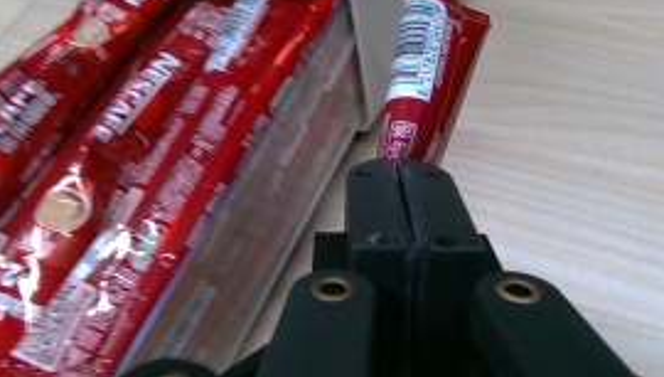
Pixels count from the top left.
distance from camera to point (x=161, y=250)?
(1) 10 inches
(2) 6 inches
2
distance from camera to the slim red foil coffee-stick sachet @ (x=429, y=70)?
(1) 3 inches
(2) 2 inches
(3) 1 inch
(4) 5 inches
4
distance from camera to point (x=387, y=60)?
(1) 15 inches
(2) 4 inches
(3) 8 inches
3
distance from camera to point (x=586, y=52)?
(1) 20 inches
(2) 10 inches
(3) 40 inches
2
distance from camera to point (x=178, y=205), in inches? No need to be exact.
6 inches
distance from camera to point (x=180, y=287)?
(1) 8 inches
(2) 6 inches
2
